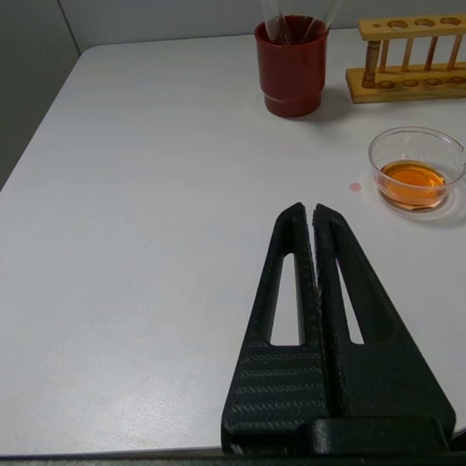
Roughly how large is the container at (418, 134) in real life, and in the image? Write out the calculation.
Real span ≈ 8.8 cm
Edges: (375, 138), (451, 190)
Span in pixels = √((451 − 375)² + (190 − 138)²) = 92 px
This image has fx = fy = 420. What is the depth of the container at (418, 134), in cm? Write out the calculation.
Depth = focal length × real span ÷ span in pixels = 420 × 8.8 ÷ 92 = 40.2 cm
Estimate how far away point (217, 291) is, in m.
0.339
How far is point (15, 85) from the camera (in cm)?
73.4
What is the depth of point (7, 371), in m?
0.303
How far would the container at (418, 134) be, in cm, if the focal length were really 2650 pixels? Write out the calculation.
Depth = focal length × real span ÷ span in pixels = 2650 × 8.8 ÷ 92 = 253.5 cm
